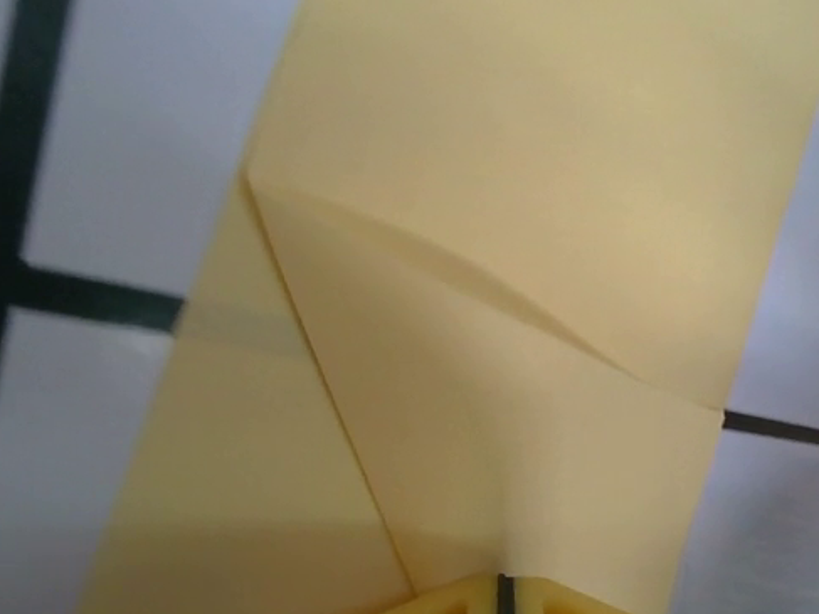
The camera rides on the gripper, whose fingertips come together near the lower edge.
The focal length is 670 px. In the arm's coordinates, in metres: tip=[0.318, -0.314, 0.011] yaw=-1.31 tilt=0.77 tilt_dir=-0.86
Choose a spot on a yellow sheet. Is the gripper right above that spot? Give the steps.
Yellow sheet: pixel (520, 165)
Where the gripper would land: (492, 601)
Offset right in the picture ~ 0.004 m
Offset up in the picture ~ 0.061 m
Picture right, in the arm's axes = (cos(yaw), sin(yaw)) = (cos(-1.31), sin(-1.31)) = (0.258, -0.966)
Picture up, in the arm's axes = (-sin(yaw), cos(yaw)) = (0.966, 0.258)
Move = offset right * picture right + offset up * picture up = 0.004 * (0.258, -0.966) + 0.061 * (0.966, 0.258) = (0.060, 0.012) m
Goal = tip + move = (0.318, -0.314) + (0.060, 0.012) = (0.378, -0.302) m
Distance to move = sqrt(0.060**2 + 0.012**2) = 0.061 m
Lined up (within 0.02 m)? 0.061 >= 0.02, so no
